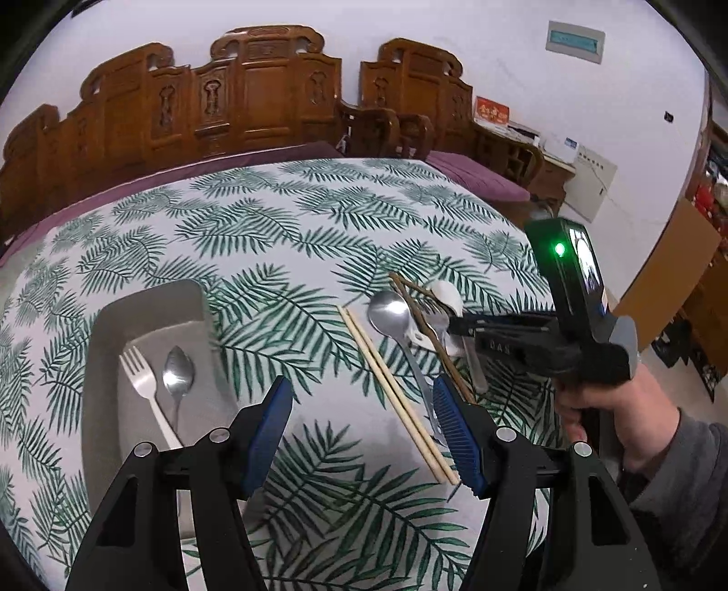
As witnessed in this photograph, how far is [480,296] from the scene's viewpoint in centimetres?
33.3

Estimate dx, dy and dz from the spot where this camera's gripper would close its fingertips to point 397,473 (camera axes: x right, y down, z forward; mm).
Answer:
(25, 87, 50)

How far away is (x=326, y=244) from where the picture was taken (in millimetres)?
367

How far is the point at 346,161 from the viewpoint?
64.2cm

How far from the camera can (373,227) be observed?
1.355 feet

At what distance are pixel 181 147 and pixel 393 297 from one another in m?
1.25

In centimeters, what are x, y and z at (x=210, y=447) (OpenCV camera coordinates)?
(-4.7, 4.2, 6.8)

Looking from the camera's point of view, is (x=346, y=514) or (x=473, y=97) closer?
(x=346, y=514)

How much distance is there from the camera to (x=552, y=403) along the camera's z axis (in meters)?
0.23

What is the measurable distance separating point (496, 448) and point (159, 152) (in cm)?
143.2

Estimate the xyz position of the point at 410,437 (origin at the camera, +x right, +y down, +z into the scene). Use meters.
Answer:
(0.037, 0.101, 0.203)

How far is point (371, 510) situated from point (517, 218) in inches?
51.72

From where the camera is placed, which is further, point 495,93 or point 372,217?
point 495,93

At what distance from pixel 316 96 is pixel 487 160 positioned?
3.164ft

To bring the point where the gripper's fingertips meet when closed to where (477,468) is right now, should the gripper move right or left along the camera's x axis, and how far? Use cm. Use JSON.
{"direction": "right", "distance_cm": 3.4}

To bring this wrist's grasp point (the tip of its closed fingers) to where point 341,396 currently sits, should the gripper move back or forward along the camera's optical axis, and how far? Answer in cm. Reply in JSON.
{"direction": "forward", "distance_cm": 9.1}

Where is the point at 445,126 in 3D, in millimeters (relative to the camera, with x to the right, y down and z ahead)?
(462, -1039, 1291)

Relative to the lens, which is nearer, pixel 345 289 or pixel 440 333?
pixel 440 333

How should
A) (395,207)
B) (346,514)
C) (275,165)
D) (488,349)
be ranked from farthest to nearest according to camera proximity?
1. (275,165)
2. (395,207)
3. (488,349)
4. (346,514)

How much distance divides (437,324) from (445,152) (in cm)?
147.8

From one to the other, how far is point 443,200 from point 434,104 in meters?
1.14

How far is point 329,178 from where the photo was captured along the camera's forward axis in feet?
1.78

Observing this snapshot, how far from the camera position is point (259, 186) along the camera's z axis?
493 millimetres

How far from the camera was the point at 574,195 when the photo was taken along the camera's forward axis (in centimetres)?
131.3

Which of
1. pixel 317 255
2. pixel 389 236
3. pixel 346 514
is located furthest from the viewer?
pixel 389 236

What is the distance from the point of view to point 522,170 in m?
1.11

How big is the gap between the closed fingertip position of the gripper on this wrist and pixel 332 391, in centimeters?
10.2
